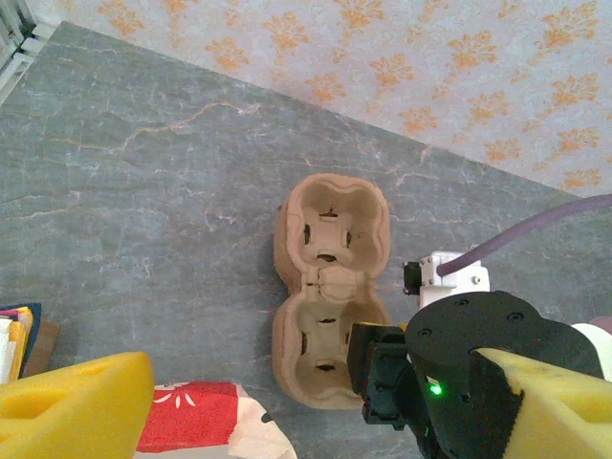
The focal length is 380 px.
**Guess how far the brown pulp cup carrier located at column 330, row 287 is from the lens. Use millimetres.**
344 mm.

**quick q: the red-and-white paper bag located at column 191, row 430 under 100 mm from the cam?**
No.

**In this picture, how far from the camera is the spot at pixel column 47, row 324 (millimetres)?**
351 mm.

